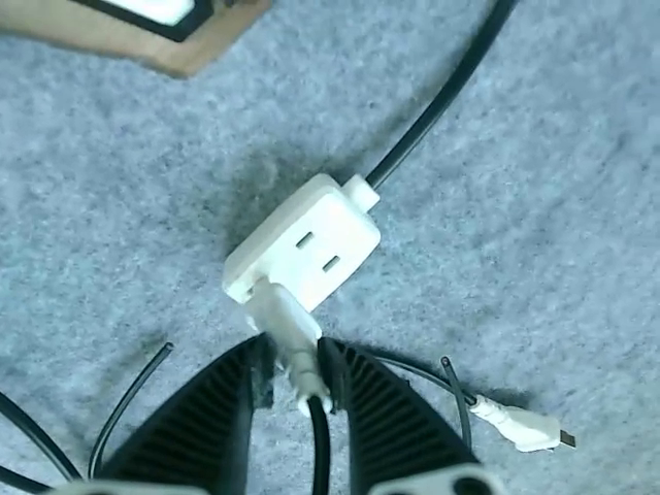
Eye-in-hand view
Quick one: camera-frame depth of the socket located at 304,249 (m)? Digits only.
0.140
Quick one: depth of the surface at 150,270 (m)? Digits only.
0.145
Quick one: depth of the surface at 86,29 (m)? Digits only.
0.114
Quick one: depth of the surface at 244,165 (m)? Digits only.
0.132
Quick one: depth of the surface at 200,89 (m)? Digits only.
0.122
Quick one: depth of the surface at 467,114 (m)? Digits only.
0.127
